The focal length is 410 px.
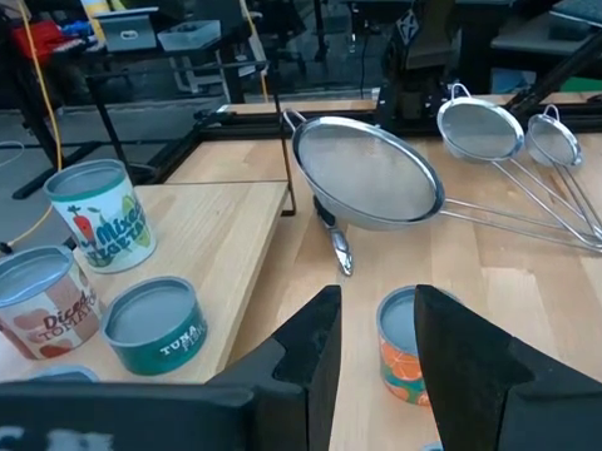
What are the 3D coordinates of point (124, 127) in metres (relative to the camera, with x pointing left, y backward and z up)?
(1.304, -3.151, 0.733)

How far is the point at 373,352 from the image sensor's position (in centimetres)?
32.3

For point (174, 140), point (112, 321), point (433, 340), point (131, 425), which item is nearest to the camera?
point (131, 425)

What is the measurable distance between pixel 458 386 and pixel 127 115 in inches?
145.10

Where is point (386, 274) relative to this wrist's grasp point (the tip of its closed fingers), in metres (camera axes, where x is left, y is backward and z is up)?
(-0.064, -0.284, -0.028)

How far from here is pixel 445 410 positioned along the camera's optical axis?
3.11 inches

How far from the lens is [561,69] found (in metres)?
0.537

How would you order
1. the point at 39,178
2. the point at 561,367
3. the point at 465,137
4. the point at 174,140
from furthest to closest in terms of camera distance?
the point at 39,178 > the point at 174,140 > the point at 465,137 > the point at 561,367

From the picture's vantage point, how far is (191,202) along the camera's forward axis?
46.9 cm

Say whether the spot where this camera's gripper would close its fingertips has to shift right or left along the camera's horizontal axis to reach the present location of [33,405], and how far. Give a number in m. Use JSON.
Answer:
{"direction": "left", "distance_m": 0.044}

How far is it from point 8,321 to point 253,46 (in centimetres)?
265.8

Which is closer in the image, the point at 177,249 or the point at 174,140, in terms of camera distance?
the point at 177,249

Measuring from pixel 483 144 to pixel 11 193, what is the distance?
2806mm

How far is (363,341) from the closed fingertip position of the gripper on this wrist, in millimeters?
241

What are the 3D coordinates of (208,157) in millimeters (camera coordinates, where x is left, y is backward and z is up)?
(145, -665, 109)

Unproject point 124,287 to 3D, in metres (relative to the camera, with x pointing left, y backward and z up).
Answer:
(0.152, -0.366, -0.054)

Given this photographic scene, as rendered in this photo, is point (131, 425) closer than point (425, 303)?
Yes

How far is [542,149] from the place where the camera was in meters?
0.505

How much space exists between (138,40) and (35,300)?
1.834 m

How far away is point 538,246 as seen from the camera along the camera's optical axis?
0.393 m

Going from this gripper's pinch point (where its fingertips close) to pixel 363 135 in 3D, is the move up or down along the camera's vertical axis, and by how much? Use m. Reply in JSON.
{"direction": "up", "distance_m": 0.133}

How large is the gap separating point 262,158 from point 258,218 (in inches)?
9.20

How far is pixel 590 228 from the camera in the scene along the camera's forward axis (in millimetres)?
401

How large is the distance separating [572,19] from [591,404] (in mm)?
960

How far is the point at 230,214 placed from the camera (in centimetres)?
43.8

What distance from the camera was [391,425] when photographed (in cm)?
27.3

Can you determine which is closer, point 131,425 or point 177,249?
point 131,425
